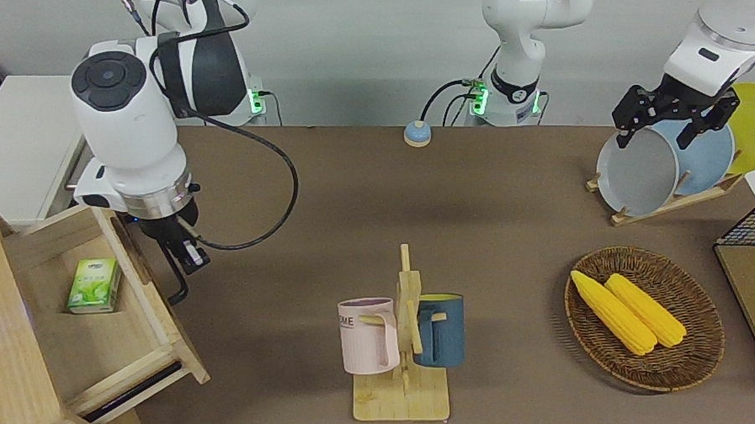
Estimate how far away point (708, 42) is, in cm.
58.7
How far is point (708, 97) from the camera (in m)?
0.65
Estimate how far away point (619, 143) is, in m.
0.76
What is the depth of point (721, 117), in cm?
71.2
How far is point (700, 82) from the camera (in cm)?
58.0
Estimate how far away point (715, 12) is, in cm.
57.6
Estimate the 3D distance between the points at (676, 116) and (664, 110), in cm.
2.7
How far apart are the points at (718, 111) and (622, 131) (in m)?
0.12
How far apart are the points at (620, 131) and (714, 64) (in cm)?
18.0
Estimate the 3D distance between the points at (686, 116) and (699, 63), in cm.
14.7
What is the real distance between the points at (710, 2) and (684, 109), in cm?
15.6
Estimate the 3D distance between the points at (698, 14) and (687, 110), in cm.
14.3
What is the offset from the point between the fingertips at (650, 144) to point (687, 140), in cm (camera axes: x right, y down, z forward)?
4.4, -0.3, -1.8
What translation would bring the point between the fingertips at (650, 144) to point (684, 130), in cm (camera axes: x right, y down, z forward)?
4.4, -1.8, -1.3
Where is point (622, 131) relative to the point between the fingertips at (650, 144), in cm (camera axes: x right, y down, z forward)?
-5.4, -1.5, -2.5
